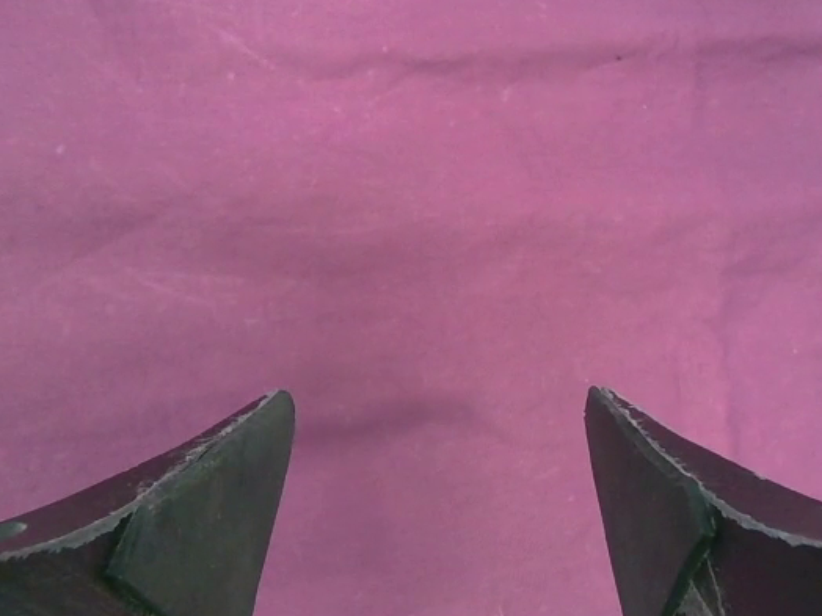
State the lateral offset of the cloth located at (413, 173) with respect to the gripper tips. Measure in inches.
left by 0.5 in
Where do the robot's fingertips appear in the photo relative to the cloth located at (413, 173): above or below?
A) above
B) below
B
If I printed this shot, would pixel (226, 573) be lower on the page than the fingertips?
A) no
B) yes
B
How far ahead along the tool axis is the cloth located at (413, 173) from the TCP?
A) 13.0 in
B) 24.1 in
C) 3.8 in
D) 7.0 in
C
